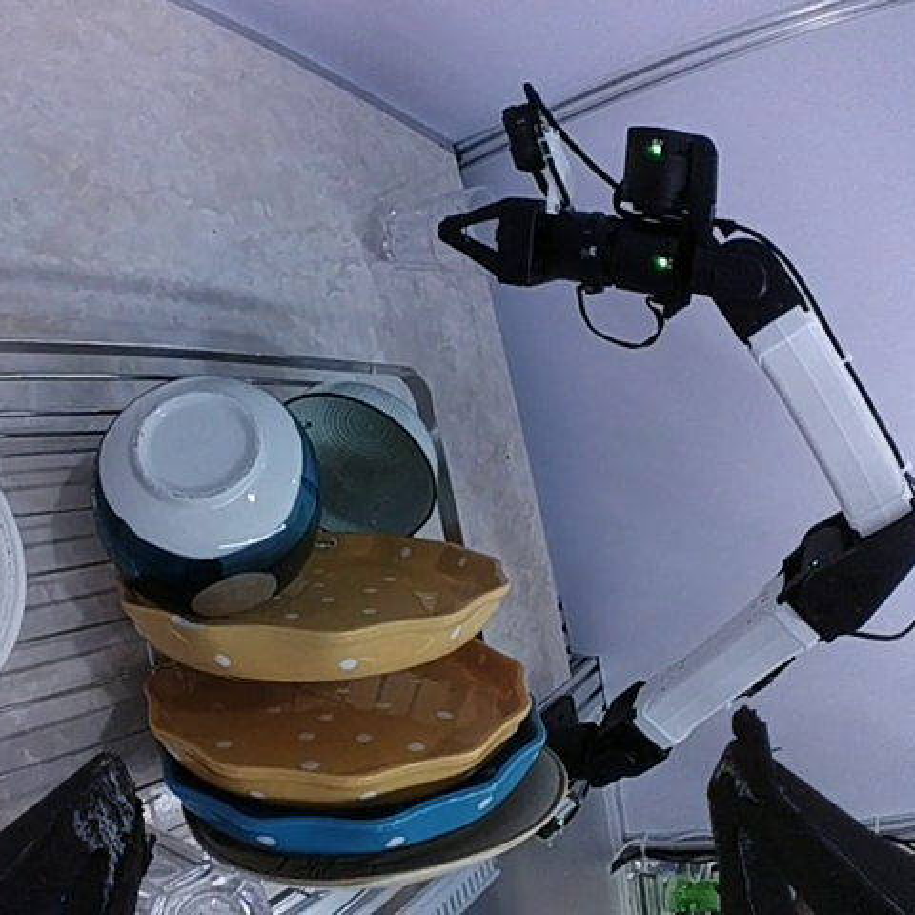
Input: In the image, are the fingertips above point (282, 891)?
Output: Yes.
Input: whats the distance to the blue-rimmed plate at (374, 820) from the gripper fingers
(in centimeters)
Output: 16.1 centimetres.
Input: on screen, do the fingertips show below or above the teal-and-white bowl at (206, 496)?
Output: Below.
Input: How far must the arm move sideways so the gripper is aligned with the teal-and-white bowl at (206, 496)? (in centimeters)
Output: Left by 8.4 centimetres.
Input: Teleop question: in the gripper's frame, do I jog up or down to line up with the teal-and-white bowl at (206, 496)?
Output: Down.
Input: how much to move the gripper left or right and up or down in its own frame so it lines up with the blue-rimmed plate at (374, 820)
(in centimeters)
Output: Left by 1.6 centimetres, down by 13.6 centimetres.
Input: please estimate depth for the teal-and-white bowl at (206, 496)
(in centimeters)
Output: 26.3 centimetres.
